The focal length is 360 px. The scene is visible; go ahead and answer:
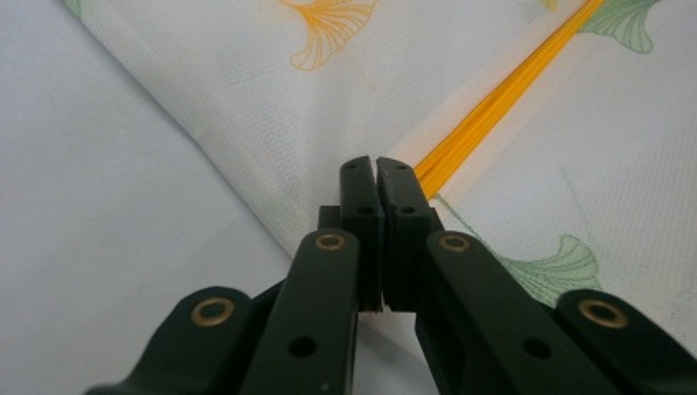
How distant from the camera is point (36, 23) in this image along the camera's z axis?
0.115 m

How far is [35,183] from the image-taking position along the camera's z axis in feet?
0.316

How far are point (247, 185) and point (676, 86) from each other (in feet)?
0.656

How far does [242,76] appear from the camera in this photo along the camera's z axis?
0.407ft

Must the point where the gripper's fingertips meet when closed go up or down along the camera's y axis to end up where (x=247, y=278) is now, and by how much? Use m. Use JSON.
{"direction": "down", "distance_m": 0.028}

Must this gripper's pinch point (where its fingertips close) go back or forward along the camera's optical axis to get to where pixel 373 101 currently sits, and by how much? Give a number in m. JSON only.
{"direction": "forward", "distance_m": 0.025}

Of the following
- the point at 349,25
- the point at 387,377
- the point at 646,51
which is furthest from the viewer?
the point at 646,51

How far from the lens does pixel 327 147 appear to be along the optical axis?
11.7cm

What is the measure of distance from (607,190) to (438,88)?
7.7 centimetres

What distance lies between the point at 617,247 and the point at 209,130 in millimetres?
149

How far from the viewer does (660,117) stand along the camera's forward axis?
15.8 cm

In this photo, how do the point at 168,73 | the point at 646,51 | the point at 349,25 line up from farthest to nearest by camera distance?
1. the point at 646,51
2. the point at 349,25
3. the point at 168,73

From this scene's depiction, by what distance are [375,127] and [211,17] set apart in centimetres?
7.1

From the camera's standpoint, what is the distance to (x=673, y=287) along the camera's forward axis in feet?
0.418

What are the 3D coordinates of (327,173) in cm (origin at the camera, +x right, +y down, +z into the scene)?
(-0.7, -0.8, 11.4)

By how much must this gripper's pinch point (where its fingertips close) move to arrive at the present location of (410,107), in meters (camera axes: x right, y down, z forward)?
(0.018, -0.029, 0.026)

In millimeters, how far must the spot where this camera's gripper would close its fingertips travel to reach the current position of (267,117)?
42

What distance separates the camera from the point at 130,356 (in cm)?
9.2

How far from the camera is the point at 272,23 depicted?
0.133 meters

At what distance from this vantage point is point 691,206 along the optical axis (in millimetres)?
143

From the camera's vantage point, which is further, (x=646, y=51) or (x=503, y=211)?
(x=646, y=51)

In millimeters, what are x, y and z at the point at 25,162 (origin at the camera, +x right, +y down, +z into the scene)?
(-89, -10, 98)

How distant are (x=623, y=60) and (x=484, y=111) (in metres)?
0.083

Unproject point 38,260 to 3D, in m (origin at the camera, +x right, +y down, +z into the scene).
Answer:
(-0.081, 0.016, 0.093)

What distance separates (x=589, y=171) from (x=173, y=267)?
0.153 metres

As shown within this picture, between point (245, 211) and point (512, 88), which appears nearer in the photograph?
point (245, 211)

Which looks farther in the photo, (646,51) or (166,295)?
(646,51)
